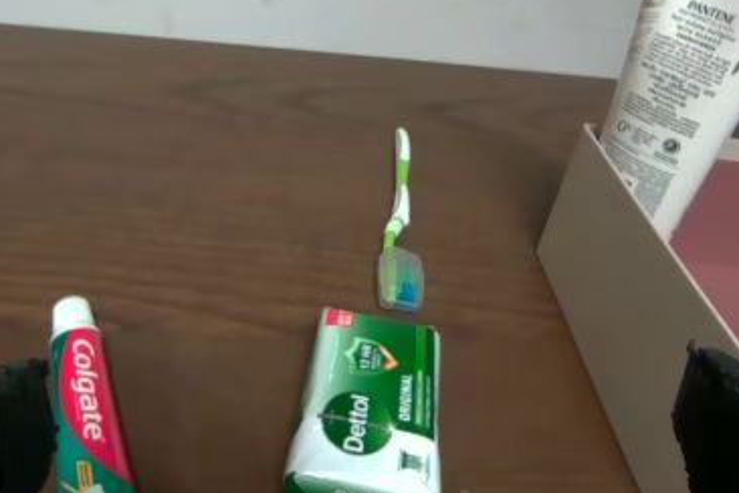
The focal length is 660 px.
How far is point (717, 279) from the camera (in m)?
0.407
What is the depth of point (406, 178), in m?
0.446
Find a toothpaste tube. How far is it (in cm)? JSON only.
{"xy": [93, 465], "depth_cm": 23.5}
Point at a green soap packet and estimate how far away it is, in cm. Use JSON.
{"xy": [362, 469], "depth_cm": 23.7}
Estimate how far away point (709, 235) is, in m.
0.404
